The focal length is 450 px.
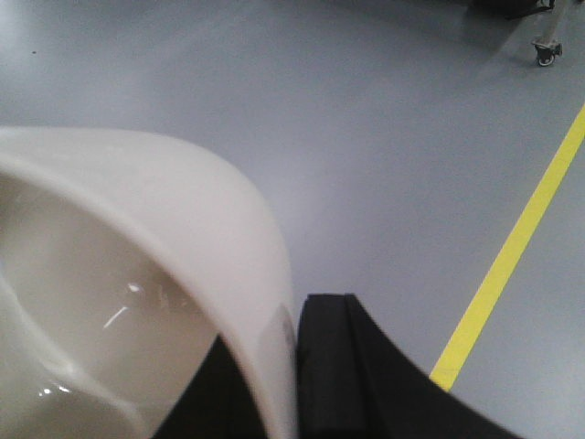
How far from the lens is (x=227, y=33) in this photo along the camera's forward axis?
6.240 feet

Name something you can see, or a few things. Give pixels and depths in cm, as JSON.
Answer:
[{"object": "white bin", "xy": [137, 274], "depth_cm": 16.0}]

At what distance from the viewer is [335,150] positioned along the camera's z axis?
154.3cm

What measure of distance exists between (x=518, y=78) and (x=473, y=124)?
0.315 meters

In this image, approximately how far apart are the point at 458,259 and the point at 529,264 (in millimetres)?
200

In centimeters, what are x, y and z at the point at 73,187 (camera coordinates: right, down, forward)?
(-4.5, -0.3, 9.4)

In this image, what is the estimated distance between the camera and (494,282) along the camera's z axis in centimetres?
127.3

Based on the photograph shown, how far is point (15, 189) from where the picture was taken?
0.452 feet

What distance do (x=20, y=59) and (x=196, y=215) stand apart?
214.8cm

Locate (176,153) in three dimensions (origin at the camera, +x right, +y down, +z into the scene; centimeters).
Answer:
(-3.4, -1.5, 13.5)

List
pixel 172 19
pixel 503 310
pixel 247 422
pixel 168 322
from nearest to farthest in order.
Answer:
pixel 247 422 < pixel 168 322 < pixel 503 310 < pixel 172 19

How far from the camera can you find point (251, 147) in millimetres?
1557

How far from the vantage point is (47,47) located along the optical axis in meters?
1.890

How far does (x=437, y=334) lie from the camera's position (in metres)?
1.213

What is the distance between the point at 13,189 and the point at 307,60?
1.749 metres

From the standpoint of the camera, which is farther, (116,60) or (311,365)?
(116,60)

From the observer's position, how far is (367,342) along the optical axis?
9.1 cm

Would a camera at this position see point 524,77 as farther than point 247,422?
Yes
